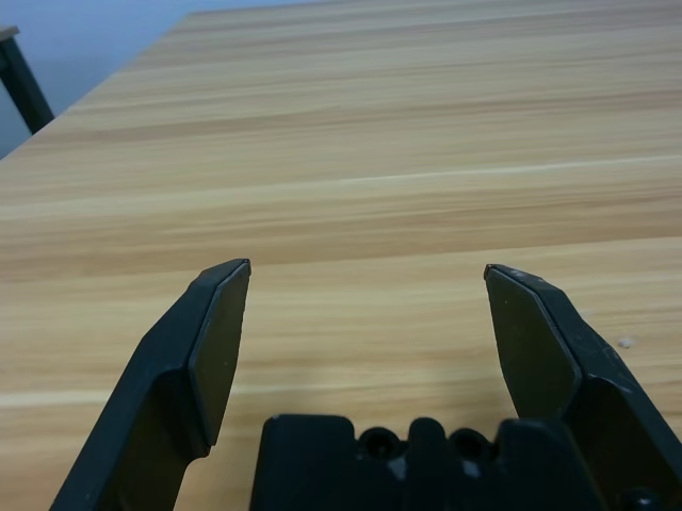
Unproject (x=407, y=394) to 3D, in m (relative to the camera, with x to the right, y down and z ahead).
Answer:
(0.026, 0.052, 0.161)

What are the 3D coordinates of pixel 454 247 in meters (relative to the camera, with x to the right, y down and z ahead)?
(0.062, -0.006, 0.229)

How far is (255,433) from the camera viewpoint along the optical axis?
0.153 meters

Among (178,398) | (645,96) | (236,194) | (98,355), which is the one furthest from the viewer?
(645,96)

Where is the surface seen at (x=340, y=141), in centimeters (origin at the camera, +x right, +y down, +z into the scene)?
(0.0, -9.8, 35.0)

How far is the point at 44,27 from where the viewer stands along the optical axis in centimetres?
104.7

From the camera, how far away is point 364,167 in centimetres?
31.0

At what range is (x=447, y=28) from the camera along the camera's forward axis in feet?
2.115

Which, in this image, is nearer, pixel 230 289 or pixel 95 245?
pixel 230 289

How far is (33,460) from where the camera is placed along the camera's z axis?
0.496 feet

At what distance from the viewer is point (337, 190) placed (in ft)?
0.945

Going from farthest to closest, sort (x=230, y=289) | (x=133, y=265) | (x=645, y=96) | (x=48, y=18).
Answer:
(x=48, y=18), (x=645, y=96), (x=133, y=265), (x=230, y=289)

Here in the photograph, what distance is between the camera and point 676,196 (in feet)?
0.814

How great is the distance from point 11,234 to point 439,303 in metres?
0.280

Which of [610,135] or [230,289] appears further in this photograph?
[610,135]

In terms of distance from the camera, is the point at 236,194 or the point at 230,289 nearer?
the point at 230,289

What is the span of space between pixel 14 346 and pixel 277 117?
11.43 inches

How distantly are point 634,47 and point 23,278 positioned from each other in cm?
64.1

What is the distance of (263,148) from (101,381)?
0.754 ft

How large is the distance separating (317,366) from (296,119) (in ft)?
0.937

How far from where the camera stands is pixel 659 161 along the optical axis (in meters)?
0.281

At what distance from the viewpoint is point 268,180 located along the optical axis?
30.7 centimetres

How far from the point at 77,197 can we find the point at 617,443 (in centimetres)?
34.9
